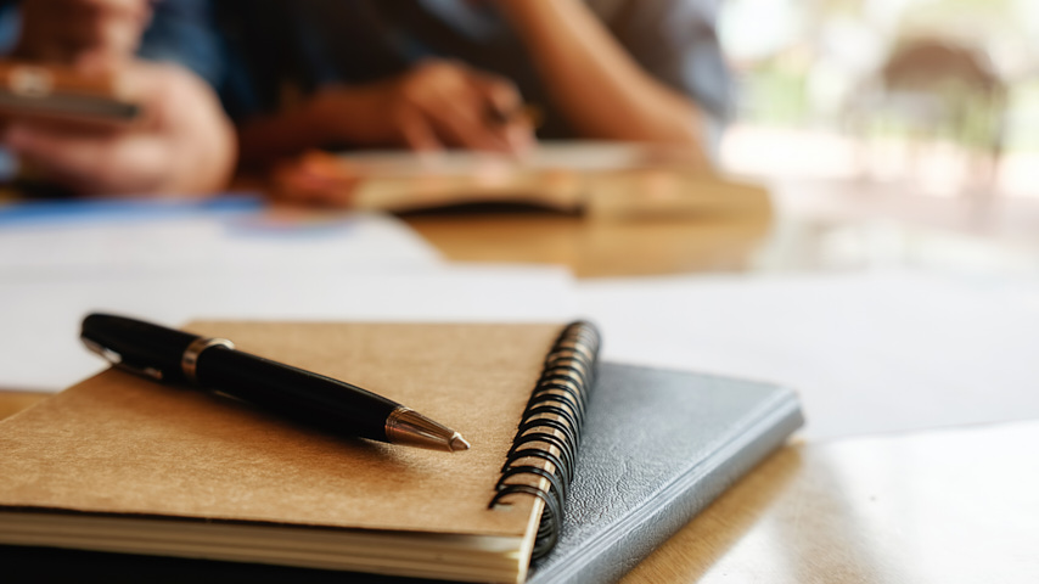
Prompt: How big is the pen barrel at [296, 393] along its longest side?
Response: Tip to tip, the pen barrel at [296, 393] measures about 6.0 cm.

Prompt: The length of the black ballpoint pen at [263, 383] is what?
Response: Lengthwise, the black ballpoint pen at [263, 383] comes in at around 12.8 cm.

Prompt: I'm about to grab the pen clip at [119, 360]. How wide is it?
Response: Width-wise, the pen clip at [119, 360] comes in at 0.5 cm.

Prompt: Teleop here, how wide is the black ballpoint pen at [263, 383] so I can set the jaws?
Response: In reality, the black ballpoint pen at [263, 383] is 1.3 cm wide.

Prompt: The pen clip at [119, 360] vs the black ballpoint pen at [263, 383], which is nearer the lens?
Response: Of the pen clip at [119, 360] and the black ballpoint pen at [263, 383], the camera is closer to the black ballpoint pen.

